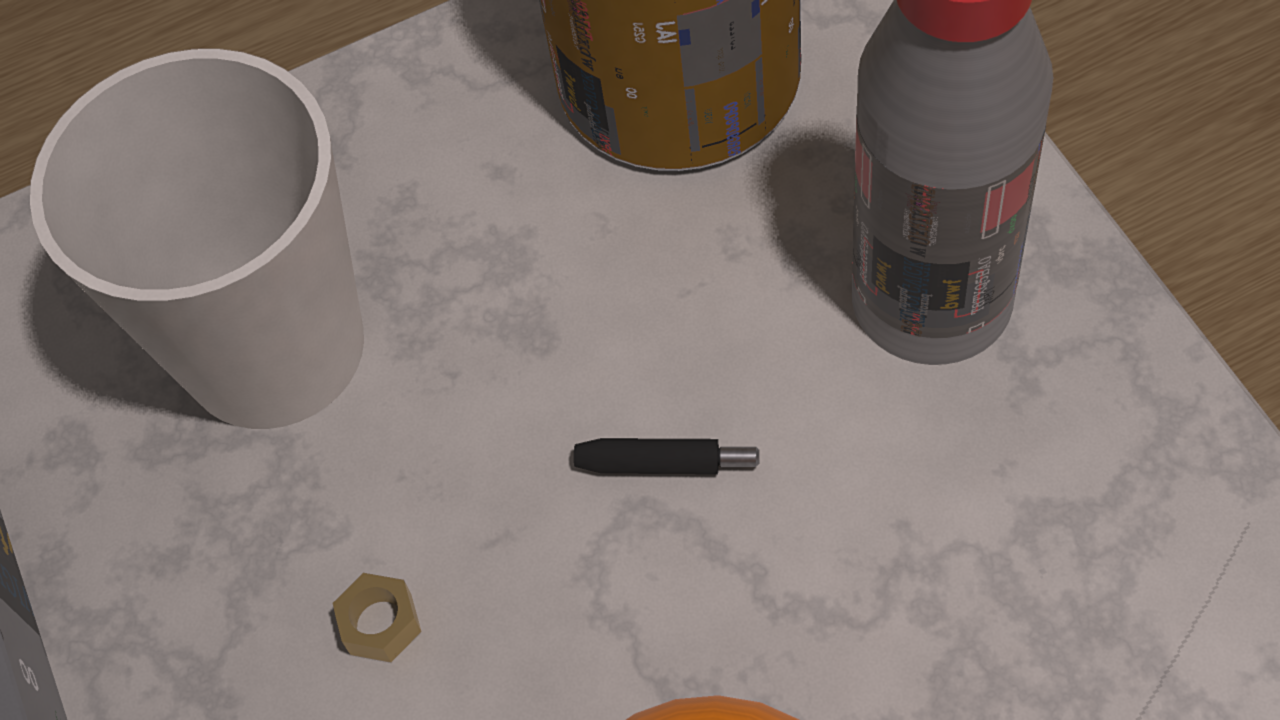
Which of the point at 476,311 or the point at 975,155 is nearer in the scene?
the point at 975,155

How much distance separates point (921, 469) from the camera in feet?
1.604

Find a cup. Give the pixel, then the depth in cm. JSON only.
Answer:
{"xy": [199, 211], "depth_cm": 50.6}

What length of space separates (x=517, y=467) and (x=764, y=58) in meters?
0.132

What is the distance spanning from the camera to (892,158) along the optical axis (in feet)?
1.409

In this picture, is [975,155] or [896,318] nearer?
[975,155]

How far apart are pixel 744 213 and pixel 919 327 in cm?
7.2

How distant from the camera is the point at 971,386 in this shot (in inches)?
19.67

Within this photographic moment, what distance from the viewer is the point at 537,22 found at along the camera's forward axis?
1.885 ft

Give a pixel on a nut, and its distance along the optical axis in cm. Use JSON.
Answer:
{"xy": [370, 595], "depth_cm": 47.9}

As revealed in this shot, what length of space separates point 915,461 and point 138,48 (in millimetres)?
1021

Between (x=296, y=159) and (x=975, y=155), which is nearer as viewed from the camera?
(x=975, y=155)

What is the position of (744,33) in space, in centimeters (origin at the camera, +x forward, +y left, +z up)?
(49.3, -2.8, 8.8)

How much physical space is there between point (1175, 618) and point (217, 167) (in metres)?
0.277

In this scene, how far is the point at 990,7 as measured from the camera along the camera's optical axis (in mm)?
385

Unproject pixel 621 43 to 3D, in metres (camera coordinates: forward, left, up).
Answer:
(0.490, 0.005, 0.084)

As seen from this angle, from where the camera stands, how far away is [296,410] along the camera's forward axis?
0.505 m

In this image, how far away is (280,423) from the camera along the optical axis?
20.05 inches

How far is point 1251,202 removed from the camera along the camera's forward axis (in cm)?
122.2
